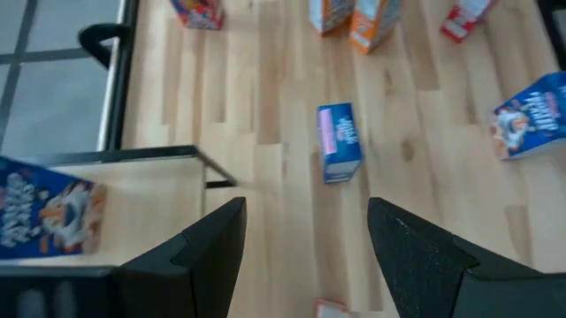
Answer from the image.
Q: Which direction, left or right, would a camera pan that heads toward the orange cereal box @ (x=372, y=18)?
Options: left | right
A: right
Q: If you pull the orange cereal box @ (x=372, y=18) toward the centre of the photo, on which side of it are you, right or left?
Options: right | left
A: left
